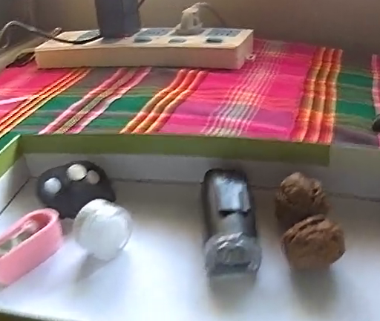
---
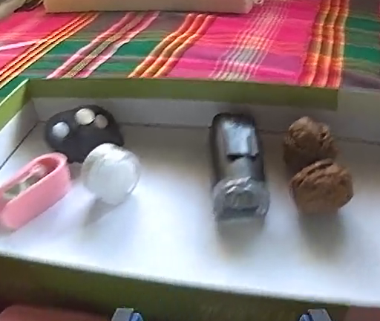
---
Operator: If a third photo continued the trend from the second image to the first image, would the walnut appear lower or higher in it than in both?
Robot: lower
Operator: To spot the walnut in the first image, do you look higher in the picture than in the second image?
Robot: no
